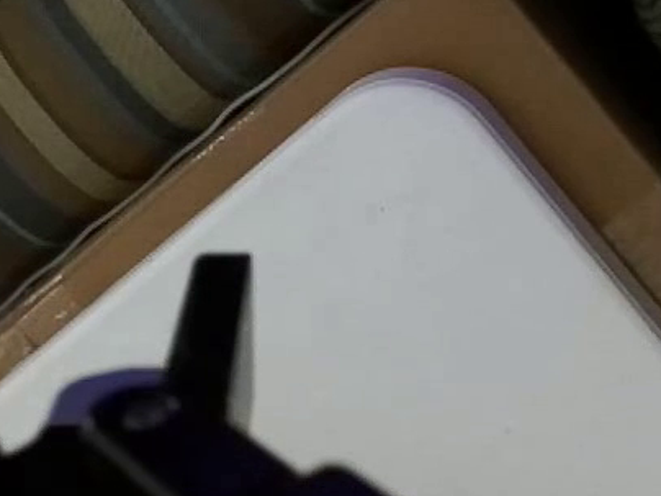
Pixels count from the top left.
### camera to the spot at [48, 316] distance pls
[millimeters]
approx. 635 mm

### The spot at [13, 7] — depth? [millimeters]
approx. 635 mm

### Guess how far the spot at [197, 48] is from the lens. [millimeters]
approx. 608 mm

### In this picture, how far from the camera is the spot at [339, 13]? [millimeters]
approx. 601 mm

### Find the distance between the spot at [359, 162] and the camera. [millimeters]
approx. 552 mm

